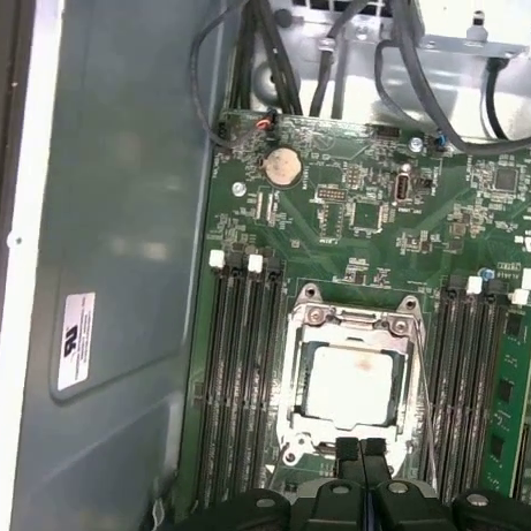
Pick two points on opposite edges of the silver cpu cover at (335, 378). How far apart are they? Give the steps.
Actual size ≈ 7.5 cm
Opposite edges: (284, 373), (419, 387)
Apparent size = √((419 - 284)² + (387 - 373)²) = 136 px
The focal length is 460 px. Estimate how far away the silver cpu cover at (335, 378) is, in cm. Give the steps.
Depth = focal length · actual size / apparent size = 460 · 7.5 / 136 = 25.4 cm
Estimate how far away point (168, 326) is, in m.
0.225
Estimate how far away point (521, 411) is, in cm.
22.1
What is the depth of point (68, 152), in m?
0.127
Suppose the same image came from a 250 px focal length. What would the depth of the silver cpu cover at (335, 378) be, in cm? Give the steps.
Depth = focal length · actual size / apparent size = 250 · 7.5 / 136 = 13.8 cm
